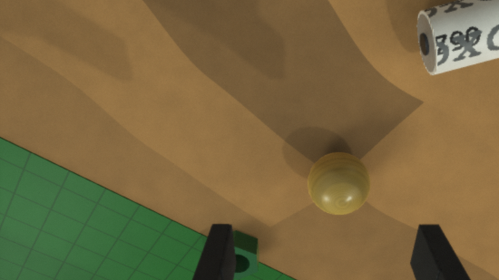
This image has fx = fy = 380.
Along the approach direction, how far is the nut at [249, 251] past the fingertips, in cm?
6.8 cm.
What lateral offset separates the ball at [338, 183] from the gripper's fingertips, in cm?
Right: 1.1 cm.
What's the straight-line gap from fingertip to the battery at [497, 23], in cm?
10.2 cm.
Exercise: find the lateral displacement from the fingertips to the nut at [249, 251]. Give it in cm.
Left: 3.5 cm.
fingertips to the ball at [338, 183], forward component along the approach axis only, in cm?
5.1 cm.
